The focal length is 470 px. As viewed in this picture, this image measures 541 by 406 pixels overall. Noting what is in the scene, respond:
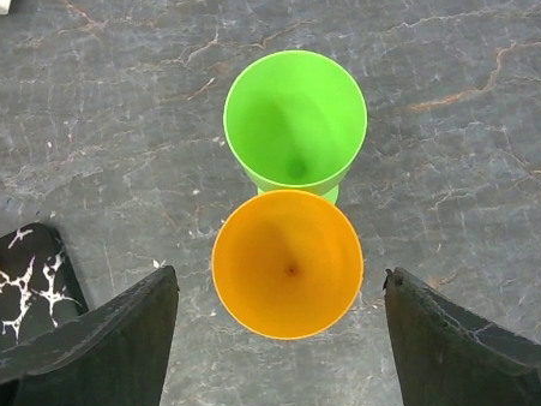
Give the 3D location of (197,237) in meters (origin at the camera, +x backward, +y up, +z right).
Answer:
(-0.432, -0.032, -0.067)

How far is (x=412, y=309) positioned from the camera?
116 mm

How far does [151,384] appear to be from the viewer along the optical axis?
0.389 feet

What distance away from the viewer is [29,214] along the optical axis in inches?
17.65

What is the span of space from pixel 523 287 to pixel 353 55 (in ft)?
0.873

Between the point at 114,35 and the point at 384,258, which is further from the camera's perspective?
the point at 114,35

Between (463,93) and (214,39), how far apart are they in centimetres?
24.7

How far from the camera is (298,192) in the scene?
10.30 inches

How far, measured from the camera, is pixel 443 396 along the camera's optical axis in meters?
0.093

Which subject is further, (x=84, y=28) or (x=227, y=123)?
(x=84, y=28)

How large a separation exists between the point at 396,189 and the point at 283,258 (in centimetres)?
13.8

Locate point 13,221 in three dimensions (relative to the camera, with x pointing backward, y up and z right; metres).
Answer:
(-0.448, -0.018, -0.243)

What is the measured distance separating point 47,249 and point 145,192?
99 millimetres

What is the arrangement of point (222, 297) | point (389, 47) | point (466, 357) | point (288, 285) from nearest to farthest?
point (466, 357) → point (222, 297) → point (288, 285) → point (389, 47)

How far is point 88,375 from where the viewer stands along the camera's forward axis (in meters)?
0.081

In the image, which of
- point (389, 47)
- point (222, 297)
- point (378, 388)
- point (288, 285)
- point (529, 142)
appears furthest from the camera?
point (389, 47)

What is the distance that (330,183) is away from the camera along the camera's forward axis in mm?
276

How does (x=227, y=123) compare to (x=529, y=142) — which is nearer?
(x=227, y=123)

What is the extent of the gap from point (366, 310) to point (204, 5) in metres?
0.336

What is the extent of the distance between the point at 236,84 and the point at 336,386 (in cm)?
26.7

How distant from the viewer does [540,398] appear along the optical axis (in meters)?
0.058

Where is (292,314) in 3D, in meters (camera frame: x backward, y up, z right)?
(-0.287, -0.069, 0.013)

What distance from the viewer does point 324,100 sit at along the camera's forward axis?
0.319 metres
